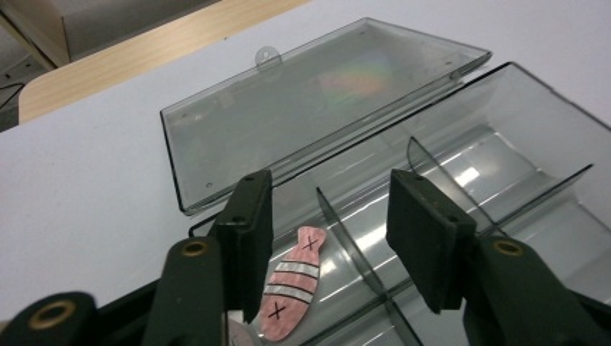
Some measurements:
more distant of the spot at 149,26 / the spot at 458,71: The spot at 149,26
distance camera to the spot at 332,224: 17 centimetres
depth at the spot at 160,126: 23 centimetres
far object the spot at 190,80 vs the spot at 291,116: The spot at 190,80
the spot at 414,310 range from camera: 15 centimetres
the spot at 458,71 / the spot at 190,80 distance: 20 centimetres
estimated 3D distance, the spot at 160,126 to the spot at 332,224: 15 centimetres
